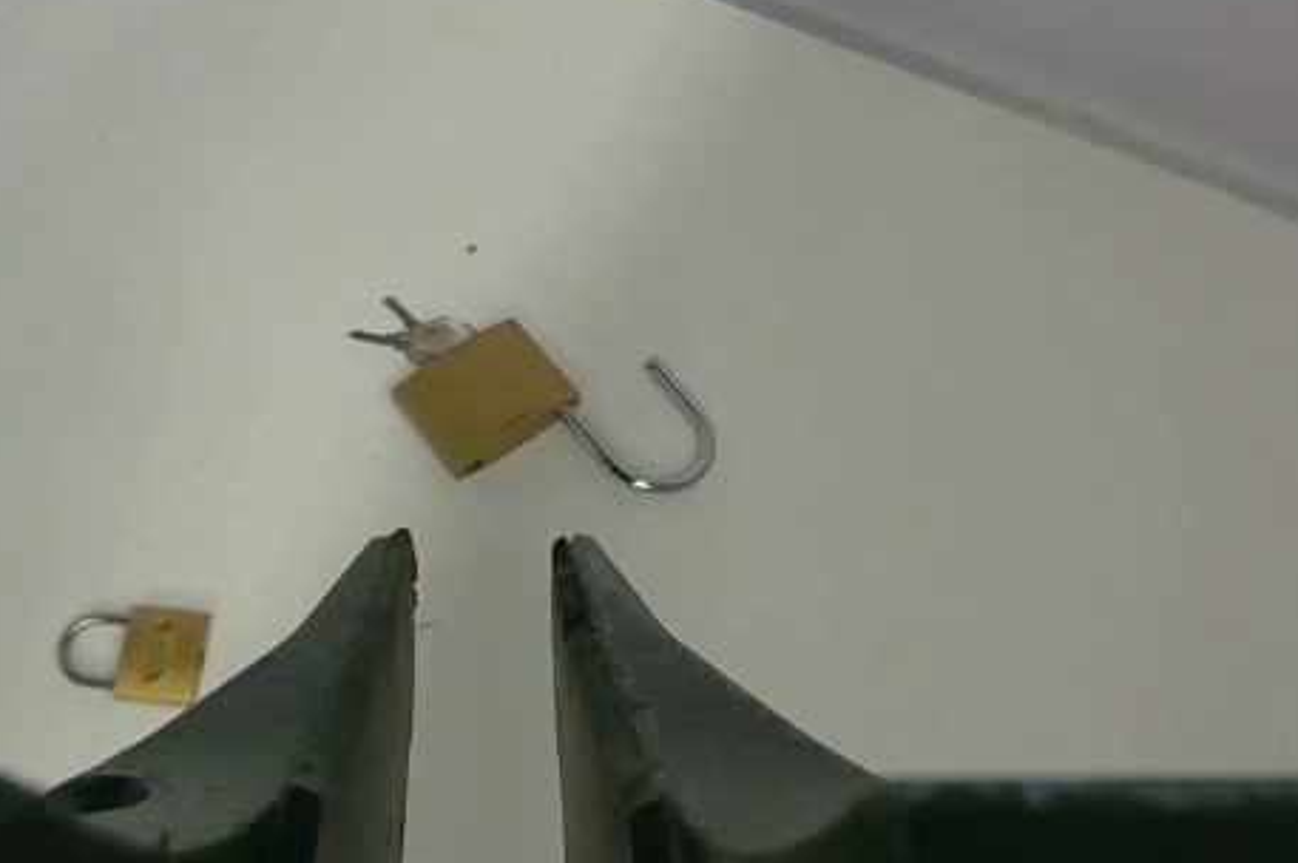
Which should a helper touch first if told to work through the objects from right to left in this photo, the silver key seen at [427, 336] or the brass padlock seen at [160, 657]?

the silver key

Counting pixel columns from the left edge, does the silver key seen at [427, 336] sit in a higher-numbered column than the brass padlock seen at [160, 657]?

yes

